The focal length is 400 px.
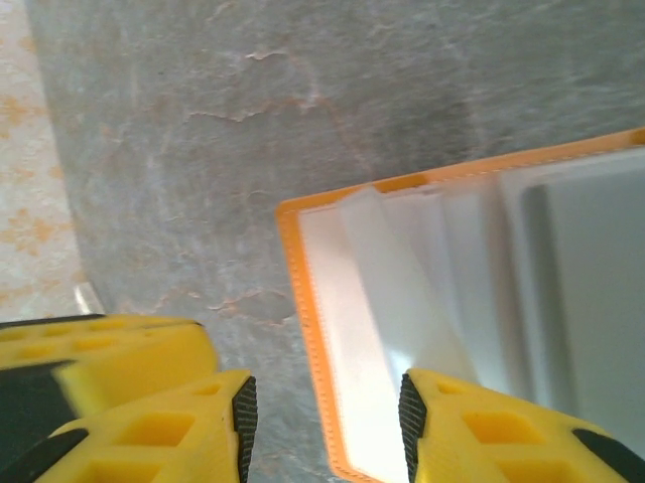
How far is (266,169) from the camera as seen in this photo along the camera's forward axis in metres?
0.161

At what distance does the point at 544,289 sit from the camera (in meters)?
0.083

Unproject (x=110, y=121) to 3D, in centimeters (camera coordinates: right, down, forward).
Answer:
(-15.4, -8.4, 27.9)

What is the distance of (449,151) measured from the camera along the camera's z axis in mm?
103

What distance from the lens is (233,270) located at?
20.1cm

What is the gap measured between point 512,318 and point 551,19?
0.211 ft

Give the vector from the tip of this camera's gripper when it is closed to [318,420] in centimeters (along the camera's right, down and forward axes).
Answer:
(-0.4, 4.7, 8.3)

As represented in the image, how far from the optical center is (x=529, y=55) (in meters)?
0.085

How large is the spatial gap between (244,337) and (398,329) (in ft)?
0.421

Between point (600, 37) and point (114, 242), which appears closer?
point (600, 37)

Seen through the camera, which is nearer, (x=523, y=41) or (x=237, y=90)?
(x=523, y=41)

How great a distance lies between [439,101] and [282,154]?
68 mm

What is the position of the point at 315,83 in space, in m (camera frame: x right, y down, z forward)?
(-0.004, -0.052, 0.131)

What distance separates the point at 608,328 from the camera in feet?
0.251

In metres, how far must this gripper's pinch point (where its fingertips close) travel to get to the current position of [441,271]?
0.040

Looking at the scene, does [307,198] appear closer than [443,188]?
No

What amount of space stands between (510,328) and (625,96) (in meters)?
0.053

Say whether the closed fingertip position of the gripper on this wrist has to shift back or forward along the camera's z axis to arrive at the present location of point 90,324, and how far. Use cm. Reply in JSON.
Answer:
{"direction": "forward", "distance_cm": 2.5}

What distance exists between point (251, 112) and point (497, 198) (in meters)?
0.107

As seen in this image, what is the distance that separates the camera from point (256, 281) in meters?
0.187

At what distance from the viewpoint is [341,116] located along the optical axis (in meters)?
0.126

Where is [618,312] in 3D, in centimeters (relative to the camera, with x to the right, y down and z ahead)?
(5.6, 1.4, 7.5)

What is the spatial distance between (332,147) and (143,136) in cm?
16.3

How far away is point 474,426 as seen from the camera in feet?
0.228

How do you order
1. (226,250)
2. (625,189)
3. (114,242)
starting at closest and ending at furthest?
1. (625,189)
2. (226,250)
3. (114,242)

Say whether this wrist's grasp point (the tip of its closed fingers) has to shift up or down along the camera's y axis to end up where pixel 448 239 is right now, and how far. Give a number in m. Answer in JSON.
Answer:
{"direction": "up", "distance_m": 0.035}

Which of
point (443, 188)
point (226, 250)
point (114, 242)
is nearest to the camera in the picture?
point (443, 188)
